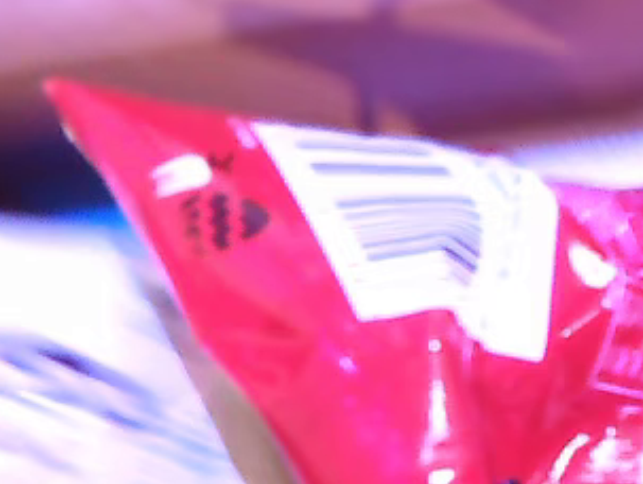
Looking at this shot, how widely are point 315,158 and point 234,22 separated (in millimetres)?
71

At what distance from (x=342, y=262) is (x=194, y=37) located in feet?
0.285

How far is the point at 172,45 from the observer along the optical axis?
0.181m

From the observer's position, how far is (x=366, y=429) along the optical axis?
95mm

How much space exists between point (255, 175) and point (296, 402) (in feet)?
0.088

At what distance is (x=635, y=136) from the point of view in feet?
0.656

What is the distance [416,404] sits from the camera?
0.096 m

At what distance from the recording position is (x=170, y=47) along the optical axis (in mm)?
182

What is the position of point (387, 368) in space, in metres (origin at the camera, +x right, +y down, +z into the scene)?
(0.007, 0.013, 0.098)

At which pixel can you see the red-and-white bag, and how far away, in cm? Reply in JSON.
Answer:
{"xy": [450, 381], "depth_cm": 9.9}

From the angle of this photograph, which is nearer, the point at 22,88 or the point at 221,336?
the point at 221,336

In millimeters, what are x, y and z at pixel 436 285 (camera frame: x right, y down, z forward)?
(13, 5, 106)

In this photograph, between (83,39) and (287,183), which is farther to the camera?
(83,39)

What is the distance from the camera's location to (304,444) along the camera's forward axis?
0.098m

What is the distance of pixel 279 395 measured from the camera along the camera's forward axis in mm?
100

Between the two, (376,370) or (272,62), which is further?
(272,62)

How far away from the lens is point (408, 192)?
0.375ft
